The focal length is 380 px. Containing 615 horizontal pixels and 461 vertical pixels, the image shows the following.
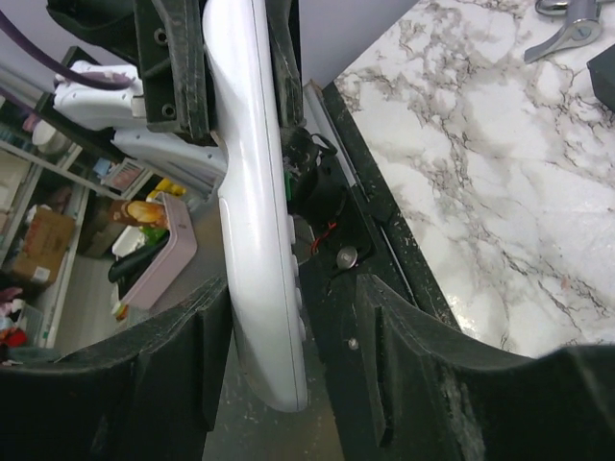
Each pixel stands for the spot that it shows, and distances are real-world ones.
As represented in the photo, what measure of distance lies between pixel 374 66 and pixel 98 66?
37.8 cm

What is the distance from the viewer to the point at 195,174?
0.75 m

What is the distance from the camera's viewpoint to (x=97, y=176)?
2.35 m

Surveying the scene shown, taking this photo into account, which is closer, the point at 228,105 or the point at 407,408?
the point at 407,408

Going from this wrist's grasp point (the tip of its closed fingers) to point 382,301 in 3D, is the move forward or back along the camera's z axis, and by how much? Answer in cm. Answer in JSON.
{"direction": "back", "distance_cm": 4.2}

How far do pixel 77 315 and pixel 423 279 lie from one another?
240.6 centimetres

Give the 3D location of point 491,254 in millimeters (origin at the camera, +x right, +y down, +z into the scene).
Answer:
(167, 20, 345)

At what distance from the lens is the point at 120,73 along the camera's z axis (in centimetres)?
36.5

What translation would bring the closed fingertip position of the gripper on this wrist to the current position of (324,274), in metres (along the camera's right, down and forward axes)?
(0.024, 0.032, 0.321)

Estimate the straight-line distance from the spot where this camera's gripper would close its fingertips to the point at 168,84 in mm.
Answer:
102

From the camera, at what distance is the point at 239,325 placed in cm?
12.0

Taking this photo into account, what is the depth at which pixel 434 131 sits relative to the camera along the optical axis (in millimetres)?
447

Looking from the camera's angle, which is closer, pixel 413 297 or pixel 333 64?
pixel 413 297

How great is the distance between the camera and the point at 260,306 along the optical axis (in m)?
0.11

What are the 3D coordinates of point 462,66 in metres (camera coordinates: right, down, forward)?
(0.186, -0.202, 0.457)

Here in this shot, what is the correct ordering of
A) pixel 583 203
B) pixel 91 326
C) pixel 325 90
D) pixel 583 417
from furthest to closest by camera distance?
pixel 91 326
pixel 325 90
pixel 583 203
pixel 583 417

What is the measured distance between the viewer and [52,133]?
1977 mm

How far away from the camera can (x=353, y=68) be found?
2.004 feet

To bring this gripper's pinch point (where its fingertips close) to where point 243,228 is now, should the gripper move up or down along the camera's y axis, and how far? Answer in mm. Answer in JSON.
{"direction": "up", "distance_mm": 21}

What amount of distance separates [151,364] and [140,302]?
0.73 m

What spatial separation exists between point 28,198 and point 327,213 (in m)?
2.30

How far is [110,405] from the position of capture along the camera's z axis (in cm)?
5.4

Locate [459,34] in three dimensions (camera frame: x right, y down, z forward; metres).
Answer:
(0.193, -0.256, 0.481)

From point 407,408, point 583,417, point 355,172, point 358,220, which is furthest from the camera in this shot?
point 355,172

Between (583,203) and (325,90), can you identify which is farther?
(325,90)

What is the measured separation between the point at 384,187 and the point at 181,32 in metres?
0.38

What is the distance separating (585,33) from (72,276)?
8.905 ft
